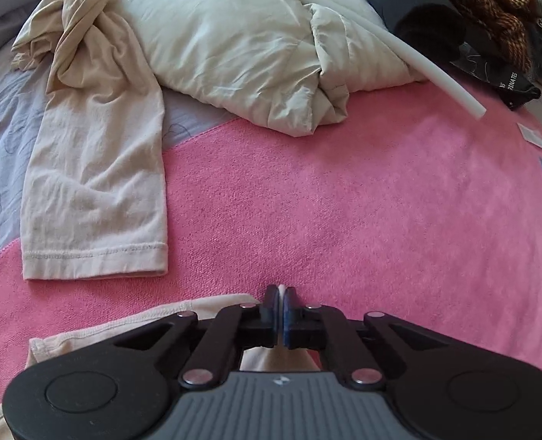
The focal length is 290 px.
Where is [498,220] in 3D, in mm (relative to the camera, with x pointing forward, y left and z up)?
(183, -188, 0)

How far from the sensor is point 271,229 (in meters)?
0.163

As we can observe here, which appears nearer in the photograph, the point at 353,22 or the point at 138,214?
the point at 138,214

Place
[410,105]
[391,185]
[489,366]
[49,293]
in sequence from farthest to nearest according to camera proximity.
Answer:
[410,105] → [391,185] → [49,293] → [489,366]

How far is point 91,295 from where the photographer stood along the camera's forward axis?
13.2 centimetres

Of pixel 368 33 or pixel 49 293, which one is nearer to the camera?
pixel 49 293

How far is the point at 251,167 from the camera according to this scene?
0.599ft

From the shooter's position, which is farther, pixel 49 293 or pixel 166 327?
pixel 49 293

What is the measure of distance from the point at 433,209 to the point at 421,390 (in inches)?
6.39

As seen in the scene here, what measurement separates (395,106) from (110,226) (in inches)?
9.76

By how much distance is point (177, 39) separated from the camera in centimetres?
20.2

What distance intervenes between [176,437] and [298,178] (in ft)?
0.528

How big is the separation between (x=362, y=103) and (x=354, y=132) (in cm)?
4.2

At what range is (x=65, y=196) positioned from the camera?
0.152 m

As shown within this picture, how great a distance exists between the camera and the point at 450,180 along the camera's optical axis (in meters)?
0.196

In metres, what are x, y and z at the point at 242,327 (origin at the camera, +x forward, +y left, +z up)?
(0.092, 0.010, -0.036)

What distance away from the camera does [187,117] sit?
0.198 meters

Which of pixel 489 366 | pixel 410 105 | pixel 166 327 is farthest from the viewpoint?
pixel 410 105

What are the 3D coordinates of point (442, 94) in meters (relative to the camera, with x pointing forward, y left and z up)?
(0.258, -0.190, 0.142)

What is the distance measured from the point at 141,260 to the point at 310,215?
0.329ft

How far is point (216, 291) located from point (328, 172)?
105 millimetres

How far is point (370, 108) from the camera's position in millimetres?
225

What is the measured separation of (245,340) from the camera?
93 mm
